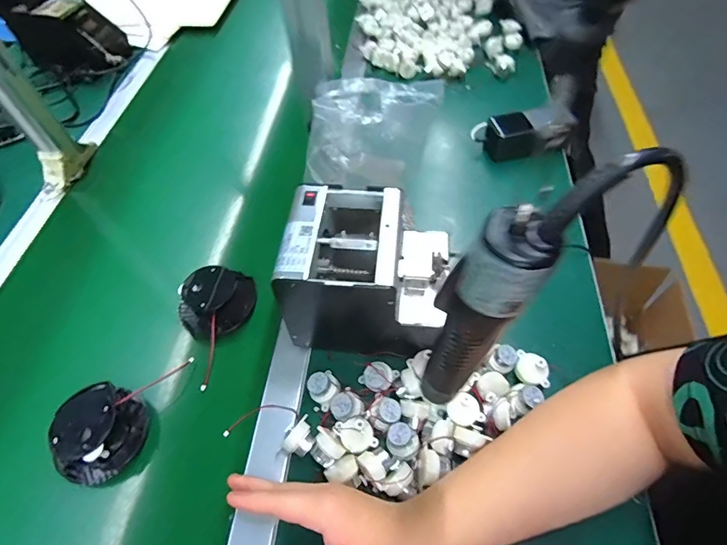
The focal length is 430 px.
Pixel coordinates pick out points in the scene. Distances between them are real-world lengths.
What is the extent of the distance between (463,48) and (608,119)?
1.183m

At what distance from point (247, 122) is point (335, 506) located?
33.31 inches

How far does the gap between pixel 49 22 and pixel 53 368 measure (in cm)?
62.9

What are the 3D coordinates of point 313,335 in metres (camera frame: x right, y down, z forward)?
(-0.059, 0.075, 0.505)

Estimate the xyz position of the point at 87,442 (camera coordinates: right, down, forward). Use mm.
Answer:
(-265, 163, 409)

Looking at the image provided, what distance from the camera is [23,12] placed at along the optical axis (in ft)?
2.536

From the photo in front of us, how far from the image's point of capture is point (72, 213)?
2.525 feet

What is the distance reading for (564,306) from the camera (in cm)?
49.1

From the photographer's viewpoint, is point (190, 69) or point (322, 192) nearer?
point (322, 192)

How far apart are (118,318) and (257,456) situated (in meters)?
0.522

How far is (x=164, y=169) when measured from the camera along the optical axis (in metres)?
0.914

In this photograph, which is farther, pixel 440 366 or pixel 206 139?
pixel 206 139

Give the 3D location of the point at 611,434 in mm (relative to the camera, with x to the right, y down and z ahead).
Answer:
(212, 138, 364)

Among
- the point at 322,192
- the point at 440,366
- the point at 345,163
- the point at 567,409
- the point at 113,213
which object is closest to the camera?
the point at 440,366

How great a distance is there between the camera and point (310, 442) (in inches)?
16.75

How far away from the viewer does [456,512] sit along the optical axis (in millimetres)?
362

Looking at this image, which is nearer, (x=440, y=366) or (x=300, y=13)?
(x=440, y=366)

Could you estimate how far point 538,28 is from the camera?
0.849m

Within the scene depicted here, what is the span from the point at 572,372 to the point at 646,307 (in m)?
0.767

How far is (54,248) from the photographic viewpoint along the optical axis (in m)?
0.747

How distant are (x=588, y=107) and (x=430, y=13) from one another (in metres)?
0.413

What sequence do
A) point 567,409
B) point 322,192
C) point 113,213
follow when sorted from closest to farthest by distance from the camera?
point 567,409 < point 322,192 < point 113,213

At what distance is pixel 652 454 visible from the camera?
35.4cm
